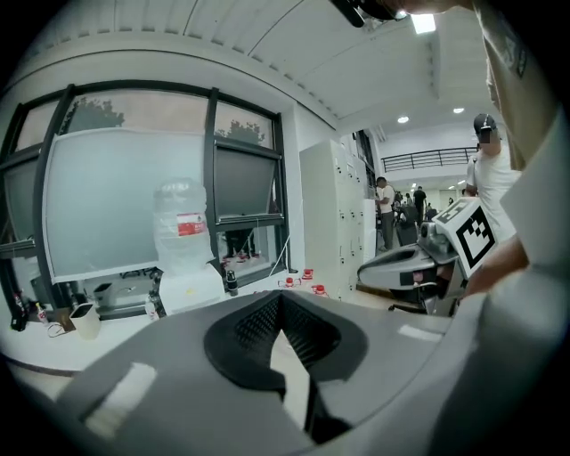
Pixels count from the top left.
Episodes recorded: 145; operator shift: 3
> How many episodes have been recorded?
145 episodes have been recorded.
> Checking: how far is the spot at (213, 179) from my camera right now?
Looking through the camera, the spot at (213, 179) is about 1.1 m away.
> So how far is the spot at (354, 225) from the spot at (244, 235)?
As the crow flies, the spot at (354, 225) to the spot at (244, 235) is 1.4 m.
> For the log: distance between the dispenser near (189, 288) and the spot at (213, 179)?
The vector from the dispenser near (189, 288) to the spot at (213, 179) has a length of 1.0 m.
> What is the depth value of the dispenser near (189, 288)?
In this image, the depth of the dispenser near (189, 288) is roughly 0.5 m.
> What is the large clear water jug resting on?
A white water dispenser
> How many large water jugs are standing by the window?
There is one large water jug by the window.
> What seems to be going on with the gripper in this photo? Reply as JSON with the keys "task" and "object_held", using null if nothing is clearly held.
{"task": "unclear; the gripper device seems to be held or carried in a room with people", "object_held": null}
